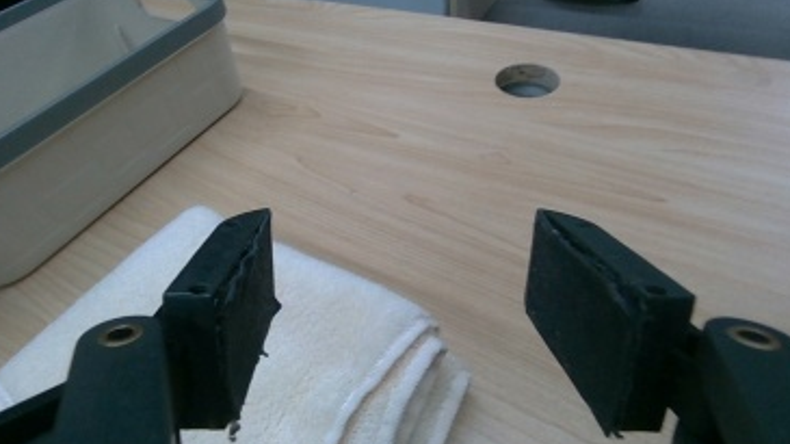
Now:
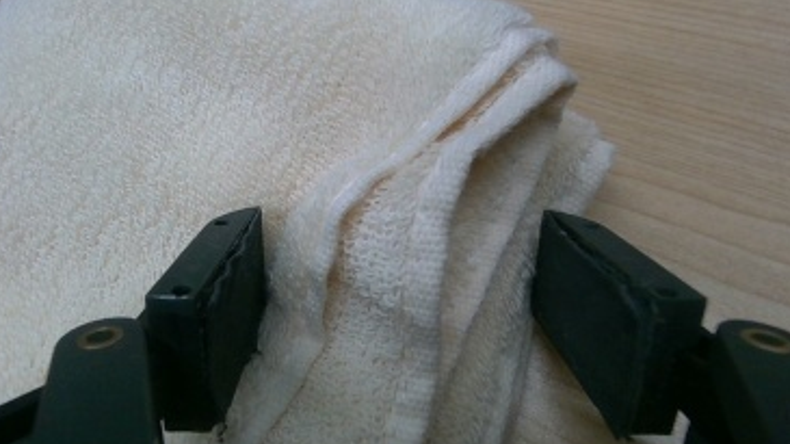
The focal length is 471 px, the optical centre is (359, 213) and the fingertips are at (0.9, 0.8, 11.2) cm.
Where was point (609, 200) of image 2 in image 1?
[471, 404]
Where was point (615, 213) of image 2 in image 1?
[474, 413]
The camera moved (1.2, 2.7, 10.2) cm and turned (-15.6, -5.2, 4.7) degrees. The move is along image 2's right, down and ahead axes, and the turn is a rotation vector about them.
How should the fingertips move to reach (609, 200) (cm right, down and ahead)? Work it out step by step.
Same point in image 1: (471, 404)
Lens distortion: small
Corrected for the turn = (471, 404) rotated by (15.6, 5.2, -4.7) degrees = (518, 259)
Parallax in x = 518 − 609 = -91 px
Pixels from centre = 518 − 359 = 159 px
Depth = (focal length × move right − pixels from centre × move ahead) ÷ parallax = (471 × 1.2 − 159 × 10.2) ÷ (-91) = (565.2 − 1621.8) ÷ (-91) = -1056.6 ÷ (-91) = 11.6 cm
Right of the camera = (x − centre x) × depth ÷ focal length = (609 − 359) × 11.6 ÷ 471 = 6.2 cm
Down from the camera = (y − centre y) × depth ÷ focal length = (200 − 213) × 11.6 ÷ 471 = -0.3 cm
Offset = (right, down, depth) − fingertips = (6.2, -0.3, 11.6) − (0.9, 0.8, 11.2) = (5.3, -1.1, 0.4) cm
Between the fingers? no
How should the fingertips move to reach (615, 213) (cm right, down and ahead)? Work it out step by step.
Same point in image 1: (474, 413)
Lens distortion: small
Corrected for the turn = (474, 413) rotated by (15.6, 5.2, -4.7) degrees = (521, 266)
Parallax in x = 521 − 615 = -94 px
Pixels from centre = 521 − 359 = 162 px
Depth = (focal length × move right − pixels from centre × move ahead) ÷ parallax = (471 × 1.2 − 162 × 10.2) ÷ (-94) = (565.2 − 1652.4) ÷ (-94) = -1087.2 ÷ (-94) = 11.6 cm
Right of the camera = (x − centre x) × depth ÷ focal length = (615 − 359) × 11.6 ÷ 471 = 6.3 cm
Down from the camera = (y − centre y) × depth ÷ focal length = (213 − 213) × 11.6 ÷ 471 = 0.0 cm
Offset = (right, down, depth) − fingertips = (6.3, 0.0, 11.6) − (0.9, 0.8, 11.2) = (5.4, -0.8, 0.4) cm
Between the fingers? no
